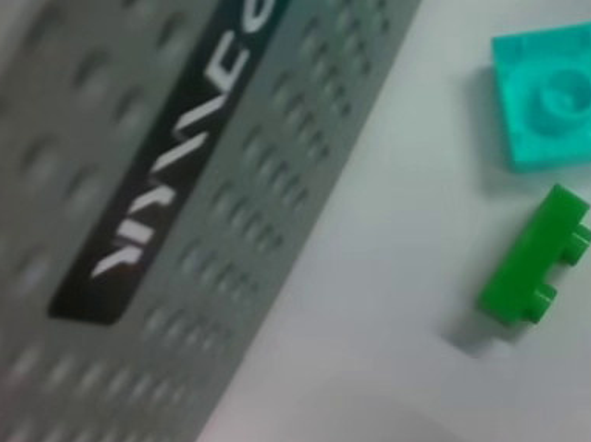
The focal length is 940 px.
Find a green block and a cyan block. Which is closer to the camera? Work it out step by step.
Green block: at (517, 294), depth ≈ 19.9 cm
Cyan block: at (568, 85), depth ≈ 21.9 cm
Comparison: 19.9 < 21.9
Answer: green block
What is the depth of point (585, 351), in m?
0.209
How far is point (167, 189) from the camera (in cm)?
12.8
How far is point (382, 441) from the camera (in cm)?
20.6
